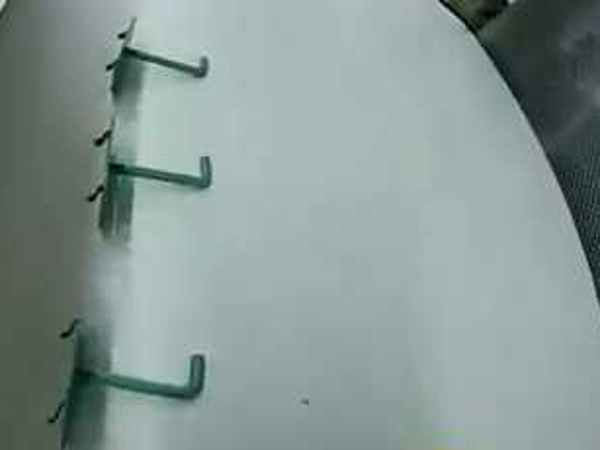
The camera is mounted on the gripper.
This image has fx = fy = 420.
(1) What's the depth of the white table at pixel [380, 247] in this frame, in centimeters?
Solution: 16.7 cm
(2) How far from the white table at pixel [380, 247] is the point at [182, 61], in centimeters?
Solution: 13.0 cm
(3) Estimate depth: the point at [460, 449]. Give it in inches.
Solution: 5.4 in
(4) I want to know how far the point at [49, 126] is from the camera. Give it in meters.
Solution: 0.154 m
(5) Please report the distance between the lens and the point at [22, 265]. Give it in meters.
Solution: 0.122 m
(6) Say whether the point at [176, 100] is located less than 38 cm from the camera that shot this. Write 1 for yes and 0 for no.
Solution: 1
